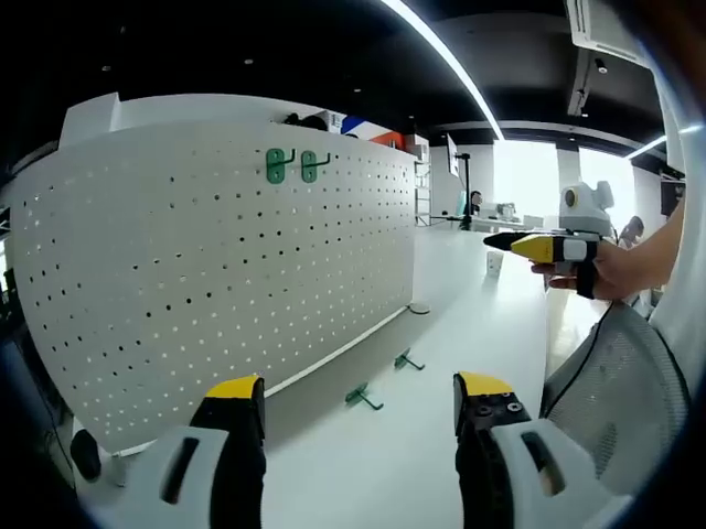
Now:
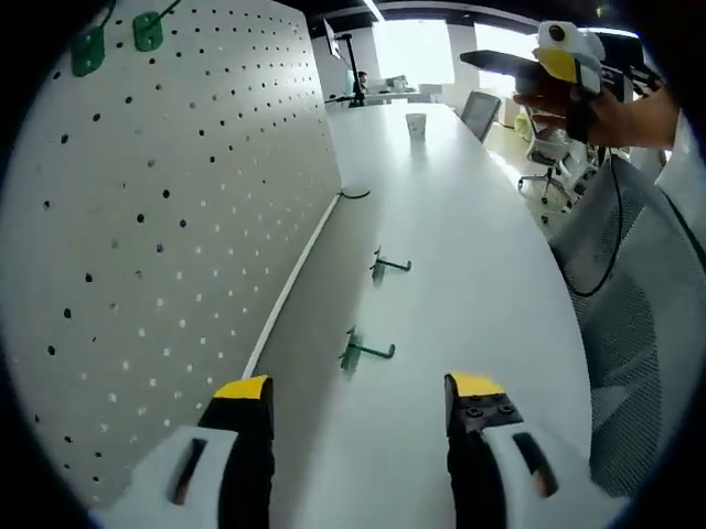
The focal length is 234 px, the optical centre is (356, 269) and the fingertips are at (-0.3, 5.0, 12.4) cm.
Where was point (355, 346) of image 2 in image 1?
[360, 394]
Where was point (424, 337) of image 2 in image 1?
[406, 409]
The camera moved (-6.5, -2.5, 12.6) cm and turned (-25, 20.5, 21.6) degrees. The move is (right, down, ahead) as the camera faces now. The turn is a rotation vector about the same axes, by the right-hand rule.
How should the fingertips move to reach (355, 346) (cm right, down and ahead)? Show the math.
Match in image 1: (360, 394)
Lens distortion: too large to triangulate
Estimated depth ≈ 20.8 cm
Right of the camera ≈ -0.1 cm
Down from the camera ≈ 7.1 cm
From the fingertips = (right, down, depth) - fingertips = (-0.1, 7.1, 20.8) - (-0.3, 5.0, 12.4) = (0.2, 2.1, 8.4) cm
If I closed now, would that point be between the fingertips? no
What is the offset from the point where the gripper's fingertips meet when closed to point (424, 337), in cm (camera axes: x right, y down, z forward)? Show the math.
Match in image 1: (406, 409)
Lens distortion: too large to triangulate
Estimated depth ≈ 20.8 cm
Right of the camera ≈ 6.4 cm
Down from the camera ≈ 6.5 cm
From the fingertips = (right, down, depth) - fingertips = (6.4, 6.5, 20.8) - (-0.3, 5.0, 12.4) = (6.7, 1.5, 8.4) cm
If I closed now, would that point be between the fingertips? no
